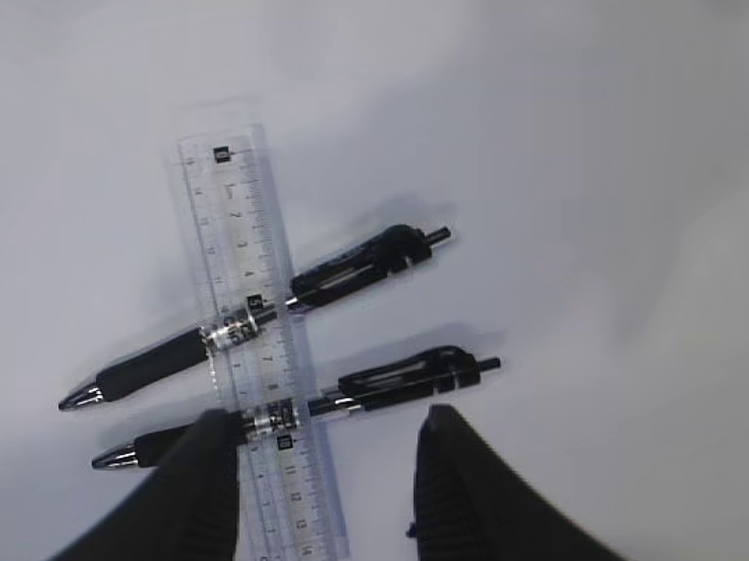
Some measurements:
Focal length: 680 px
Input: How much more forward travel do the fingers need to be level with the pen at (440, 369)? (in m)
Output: 0.105 m
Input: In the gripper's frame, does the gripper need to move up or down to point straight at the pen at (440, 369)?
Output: Down
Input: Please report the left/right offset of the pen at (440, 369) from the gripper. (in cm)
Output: Right by 4.3 cm
